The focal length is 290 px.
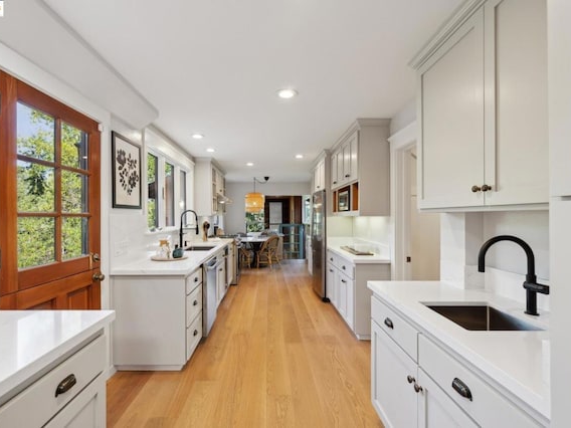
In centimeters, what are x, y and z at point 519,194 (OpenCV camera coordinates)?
(89, -8, 112)

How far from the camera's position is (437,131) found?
1.62m

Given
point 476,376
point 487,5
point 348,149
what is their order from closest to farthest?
point 476,376, point 487,5, point 348,149

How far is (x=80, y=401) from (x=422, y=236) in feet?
10.6

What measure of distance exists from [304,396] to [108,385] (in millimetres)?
1529

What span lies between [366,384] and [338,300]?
152cm

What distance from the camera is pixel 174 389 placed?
2.16m

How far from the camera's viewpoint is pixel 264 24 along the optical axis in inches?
60.1

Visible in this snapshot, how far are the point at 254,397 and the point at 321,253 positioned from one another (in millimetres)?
2623

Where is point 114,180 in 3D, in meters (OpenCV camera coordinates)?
(-1.47, -0.29, 2.39)

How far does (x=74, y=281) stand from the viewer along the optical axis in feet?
6.26

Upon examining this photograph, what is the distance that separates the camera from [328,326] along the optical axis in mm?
3473

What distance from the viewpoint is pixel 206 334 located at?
9.81 feet

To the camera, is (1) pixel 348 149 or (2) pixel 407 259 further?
(1) pixel 348 149

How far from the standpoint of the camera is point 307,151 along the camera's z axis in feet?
15.4

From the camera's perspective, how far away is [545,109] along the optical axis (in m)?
1.02

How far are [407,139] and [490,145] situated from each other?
1621 millimetres

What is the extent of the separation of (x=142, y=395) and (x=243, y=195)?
22.0ft

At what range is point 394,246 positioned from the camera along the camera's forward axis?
303 cm

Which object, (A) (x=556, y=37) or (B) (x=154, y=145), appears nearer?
(A) (x=556, y=37)

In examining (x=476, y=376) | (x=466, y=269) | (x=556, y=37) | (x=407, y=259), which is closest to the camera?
(x=556, y=37)

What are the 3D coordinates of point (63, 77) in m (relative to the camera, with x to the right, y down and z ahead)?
(-1.38, -0.85, 1.73)

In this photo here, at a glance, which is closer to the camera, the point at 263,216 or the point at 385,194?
the point at 385,194
